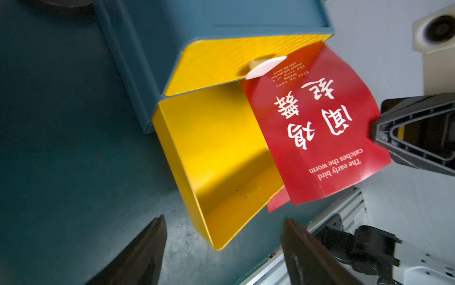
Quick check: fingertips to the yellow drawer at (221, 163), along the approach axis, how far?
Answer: Approx. 141 mm.
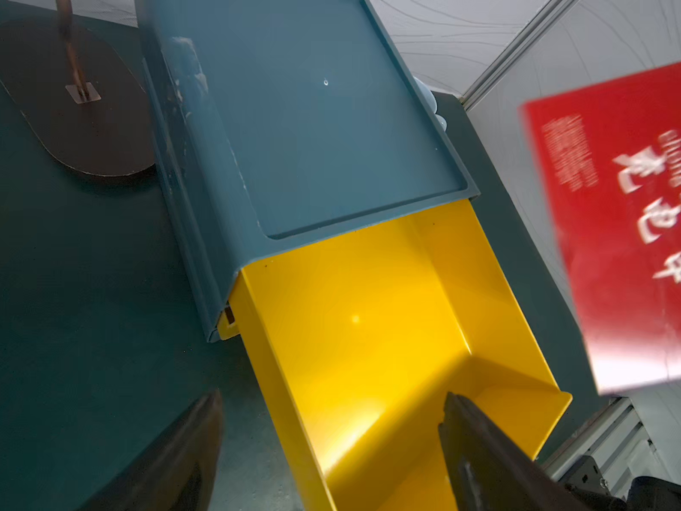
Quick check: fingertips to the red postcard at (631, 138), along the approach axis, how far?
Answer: Approx. 89 mm.
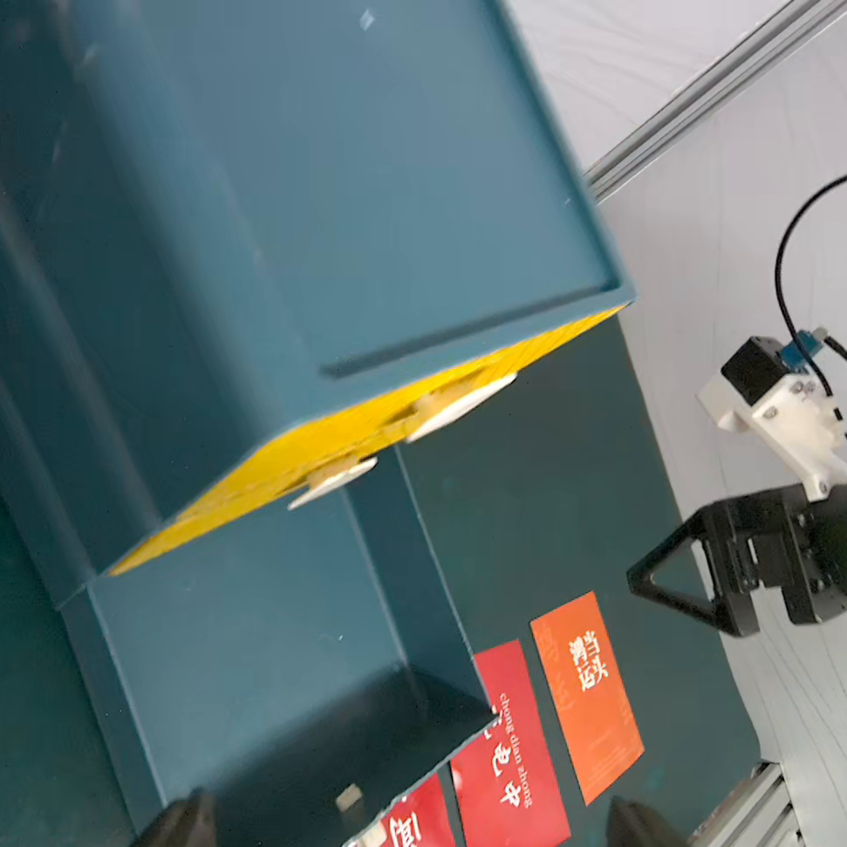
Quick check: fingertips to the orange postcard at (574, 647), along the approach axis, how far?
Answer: Approx. 334 mm.
